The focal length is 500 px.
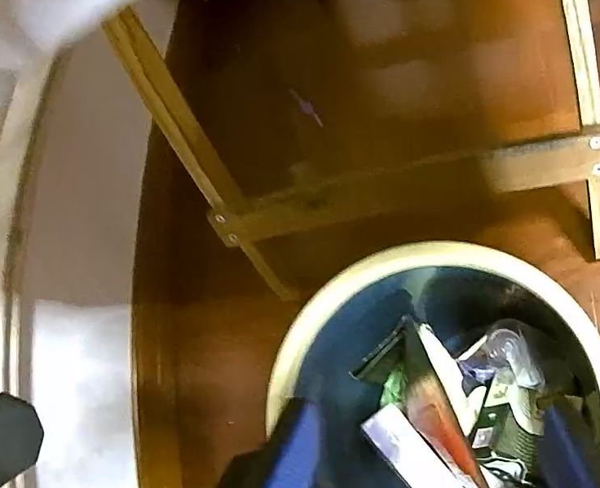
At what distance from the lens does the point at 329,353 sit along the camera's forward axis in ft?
1.241

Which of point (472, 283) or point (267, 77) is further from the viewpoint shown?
point (267, 77)

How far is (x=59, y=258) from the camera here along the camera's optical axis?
0.606 meters

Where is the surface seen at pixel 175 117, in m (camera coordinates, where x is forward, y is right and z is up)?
(0.483, -0.129, 0.126)

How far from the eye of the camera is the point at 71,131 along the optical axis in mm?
649

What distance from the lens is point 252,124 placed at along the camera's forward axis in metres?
0.788

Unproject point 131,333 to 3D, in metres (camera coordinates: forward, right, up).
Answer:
(0.698, -0.252, -0.124)

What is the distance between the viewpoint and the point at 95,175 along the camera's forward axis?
687mm

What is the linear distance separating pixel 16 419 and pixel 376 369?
0.350 m

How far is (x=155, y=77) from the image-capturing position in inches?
17.95

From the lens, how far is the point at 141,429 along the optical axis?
0.660 meters

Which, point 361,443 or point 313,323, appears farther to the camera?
point 361,443

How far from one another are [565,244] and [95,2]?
52.8 centimetres

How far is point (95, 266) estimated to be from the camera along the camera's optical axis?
66.2 cm

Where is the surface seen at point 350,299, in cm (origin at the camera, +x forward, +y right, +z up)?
(35.2, 3.5, -4.0)

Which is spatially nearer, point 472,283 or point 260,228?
point 472,283

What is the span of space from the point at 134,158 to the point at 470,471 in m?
0.659

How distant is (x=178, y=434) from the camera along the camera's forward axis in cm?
70.5

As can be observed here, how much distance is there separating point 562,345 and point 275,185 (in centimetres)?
49.5

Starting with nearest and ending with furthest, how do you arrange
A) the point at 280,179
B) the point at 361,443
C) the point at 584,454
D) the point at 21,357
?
the point at 584,454 → the point at 361,443 → the point at 21,357 → the point at 280,179

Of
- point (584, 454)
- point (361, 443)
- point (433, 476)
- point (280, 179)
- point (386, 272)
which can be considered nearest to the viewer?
point (584, 454)

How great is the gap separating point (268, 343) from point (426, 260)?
37.7 centimetres

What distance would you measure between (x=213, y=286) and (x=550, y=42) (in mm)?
586
